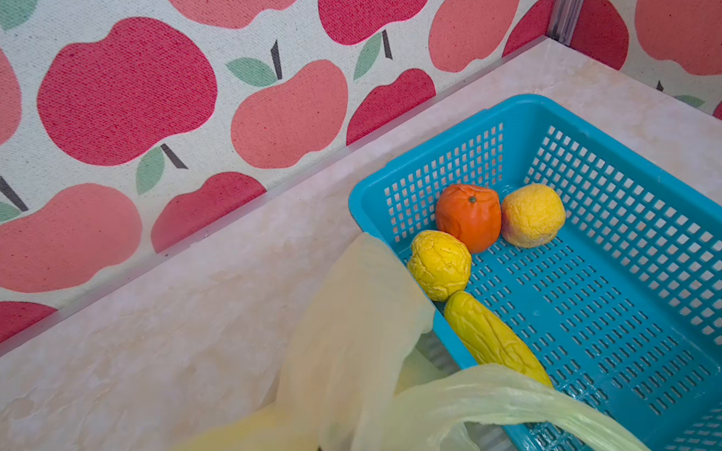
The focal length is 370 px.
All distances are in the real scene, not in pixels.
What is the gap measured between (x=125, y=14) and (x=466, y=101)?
0.481m

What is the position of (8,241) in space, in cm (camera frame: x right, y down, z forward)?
(-42.2, 1.8, 41.6)

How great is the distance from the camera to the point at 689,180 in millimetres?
482

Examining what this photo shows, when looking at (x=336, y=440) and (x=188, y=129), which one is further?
(x=188, y=129)

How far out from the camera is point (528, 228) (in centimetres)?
40.7

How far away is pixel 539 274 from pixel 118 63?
0.507m

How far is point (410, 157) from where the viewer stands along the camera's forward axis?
414 mm

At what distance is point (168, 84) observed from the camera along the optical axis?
0.422 meters

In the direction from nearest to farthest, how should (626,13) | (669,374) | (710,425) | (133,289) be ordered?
(710,425), (669,374), (133,289), (626,13)

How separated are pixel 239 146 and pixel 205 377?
288 mm

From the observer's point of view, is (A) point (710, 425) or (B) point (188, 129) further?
(B) point (188, 129)

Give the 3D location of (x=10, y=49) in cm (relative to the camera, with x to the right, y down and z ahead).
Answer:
(-32.7, -15.3, 33.0)

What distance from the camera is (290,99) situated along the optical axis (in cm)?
52.1

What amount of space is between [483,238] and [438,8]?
352mm

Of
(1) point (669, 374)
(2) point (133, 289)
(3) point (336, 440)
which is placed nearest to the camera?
(3) point (336, 440)

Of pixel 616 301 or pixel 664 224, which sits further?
pixel 616 301

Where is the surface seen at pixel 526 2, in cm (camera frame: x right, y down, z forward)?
(28.0, -35.5, 66.3)

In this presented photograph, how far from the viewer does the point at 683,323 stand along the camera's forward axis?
0.375 m

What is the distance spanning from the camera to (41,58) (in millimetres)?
345

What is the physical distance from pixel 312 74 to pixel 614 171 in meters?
0.377

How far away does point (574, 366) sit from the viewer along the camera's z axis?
371 millimetres

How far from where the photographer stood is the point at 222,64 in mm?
444

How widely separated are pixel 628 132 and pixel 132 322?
0.708m
